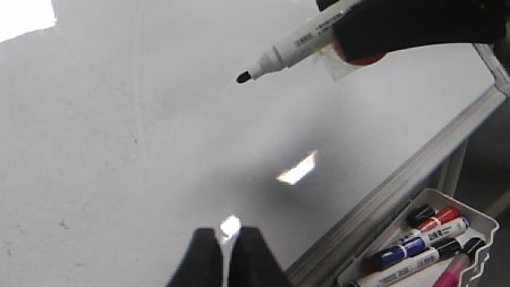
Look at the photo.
**Tell me if the marker seen at x=302, y=45 is further right than the fingers. Return a boolean.**
true

**From the tips of the fingers, how far forward along the approach axis is the marker seen at x=302, y=45?**
161mm

**Along the line the hand is pointing, how far ahead of the fingertips does the whiteboard seen at x=34, y=144 lie?**
152mm

**Is the whiteboard seen at x=34, y=144 located on the left relative to the gripper in this image? Return a boolean.**
true

